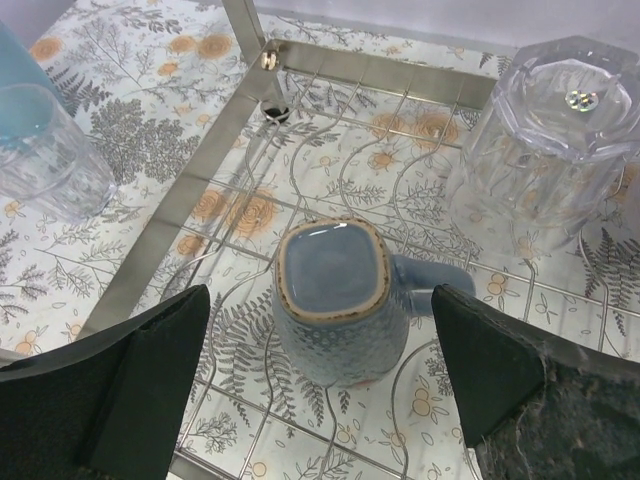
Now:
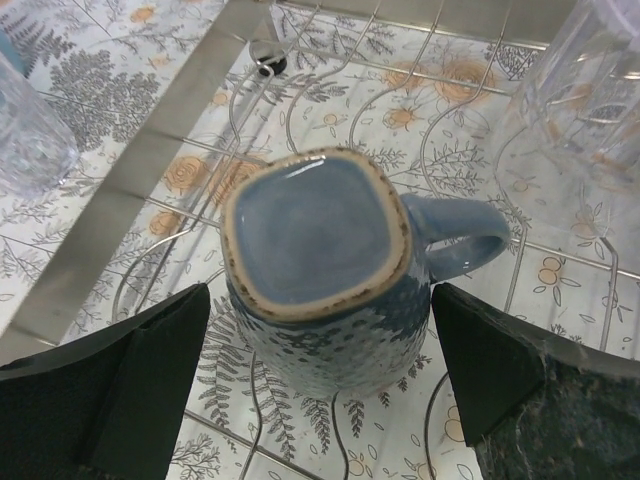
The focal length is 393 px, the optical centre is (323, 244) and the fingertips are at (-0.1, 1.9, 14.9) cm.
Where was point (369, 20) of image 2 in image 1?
[356, 86]
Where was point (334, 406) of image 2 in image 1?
[327, 390]
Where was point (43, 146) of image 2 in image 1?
[87, 179]
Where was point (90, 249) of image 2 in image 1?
[139, 268]
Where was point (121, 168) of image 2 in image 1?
[165, 204]
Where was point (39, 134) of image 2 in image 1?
[84, 170]
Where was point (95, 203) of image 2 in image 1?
[146, 231]
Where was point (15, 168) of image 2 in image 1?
[65, 198]
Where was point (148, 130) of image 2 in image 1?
[185, 174]
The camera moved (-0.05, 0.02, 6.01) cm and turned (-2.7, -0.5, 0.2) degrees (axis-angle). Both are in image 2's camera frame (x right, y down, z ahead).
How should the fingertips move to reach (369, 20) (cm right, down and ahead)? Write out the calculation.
Match in image 1: (356, 86)
Lens distortion: small
Corrected for the turn = (356, 86) rotated by (2.7, 0.5, -0.2) degrees = (360, 64)
Parallax in y = 64 − 20 = 44 px
Pixels from centre = 64 − 244 = -180 px
Depth = (focal length × move down − pixels from centre × move ahead) ÷ parallax = (393 × 0.02 − (-180) × 6.01) ÷ 44 = (7.86 − (-1081.8)) ÷ 44 = 1089.66 ÷ 44 = 24.8 cm
Right of the camera ≈ 2.9 cm
Down from the camera ≈ -14.3 cm
From the fingertips = (right, down, depth) − fingertips = (2.9, -14.3, 24.8) − (-0.1, 1.9, 14.9) = (3.0, -16.2, 9.9) cm
Between the fingers? no
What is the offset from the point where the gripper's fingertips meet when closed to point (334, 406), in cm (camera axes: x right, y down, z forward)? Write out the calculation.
Match in image 1: (327, 390)
Lens distortion: small
Corrected for the turn = (327, 390) rotated by (2.7, 0.5, -0.2) degrees = (331, 369)
Parallax in y = 369 − 406 = -37 px
Pixels from centre = 369 − 244 = 125 px
Depth = (focal length × move down − pixels from centre × move ahead) ÷ parallax = (393 × 0.02 − 125 × 6.01) ÷ (-37) = (7.86 − 751.25) ÷ (-37) = -743.39 ÷ (-37) = 20.1 cm
Right of the camera = (x − centre x) × depth ÷ focal length = (334 − 323) × 20.1 ÷ 393 = 0.6 cm
Down from the camera = (y − centre y) × depth ÷ focal length = (406 − 244) × 20.1 ÷ 393 = 8.3 cm
From the fingertips = (right, down, depth) − fingertips = (0.6, 8.3, 20.1) − (-0.1, 1.9, 14.9) = (0.7, 6.4, 5.2) cm
Between the fingers? no
